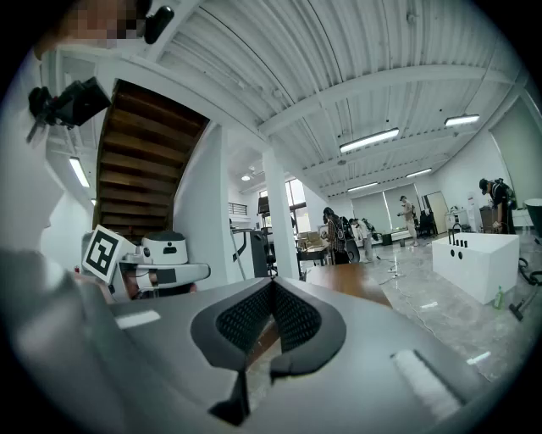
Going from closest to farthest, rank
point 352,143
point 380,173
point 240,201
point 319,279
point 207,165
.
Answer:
point 319,279, point 207,165, point 352,143, point 380,173, point 240,201

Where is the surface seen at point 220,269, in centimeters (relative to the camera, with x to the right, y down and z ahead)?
(-50.6, 52.6, 114.4)

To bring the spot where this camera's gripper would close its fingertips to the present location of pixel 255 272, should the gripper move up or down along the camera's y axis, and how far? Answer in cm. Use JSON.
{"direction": "down", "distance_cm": 72.9}

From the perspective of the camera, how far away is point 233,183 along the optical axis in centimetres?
829.2

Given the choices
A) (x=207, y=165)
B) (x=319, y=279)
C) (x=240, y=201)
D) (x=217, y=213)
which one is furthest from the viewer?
(x=240, y=201)

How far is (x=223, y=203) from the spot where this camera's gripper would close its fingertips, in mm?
1238

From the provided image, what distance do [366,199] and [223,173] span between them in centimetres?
616.4

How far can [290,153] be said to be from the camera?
2586 mm

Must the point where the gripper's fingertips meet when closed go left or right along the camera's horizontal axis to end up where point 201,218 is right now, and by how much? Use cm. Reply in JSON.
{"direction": "left", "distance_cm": 84.2}

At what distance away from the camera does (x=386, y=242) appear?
4.36 metres

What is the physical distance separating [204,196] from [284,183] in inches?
47.05

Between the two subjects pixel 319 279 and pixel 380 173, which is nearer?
pixel 319 279

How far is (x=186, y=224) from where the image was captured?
173.0cm

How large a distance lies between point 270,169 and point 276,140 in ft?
2.04

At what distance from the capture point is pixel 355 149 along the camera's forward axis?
2.54m

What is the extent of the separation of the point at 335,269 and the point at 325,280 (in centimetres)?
31.6

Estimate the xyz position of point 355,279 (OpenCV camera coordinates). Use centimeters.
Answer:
(65.7, 50.8, 84.9)

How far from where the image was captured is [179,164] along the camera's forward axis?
5.244 feet

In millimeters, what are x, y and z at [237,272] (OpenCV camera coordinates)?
(-436, 715, 1487)

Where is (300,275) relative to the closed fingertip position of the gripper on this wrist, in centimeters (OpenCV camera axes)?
(50.3, 103.3, 202.8)

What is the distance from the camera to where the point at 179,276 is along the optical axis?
0.455ft

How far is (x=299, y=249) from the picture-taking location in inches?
87.95

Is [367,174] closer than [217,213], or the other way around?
[217,213]

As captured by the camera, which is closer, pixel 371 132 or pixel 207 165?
pixel 207 165

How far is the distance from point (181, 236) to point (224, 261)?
847mm

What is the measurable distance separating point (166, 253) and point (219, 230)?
769 mm

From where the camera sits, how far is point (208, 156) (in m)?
1.49
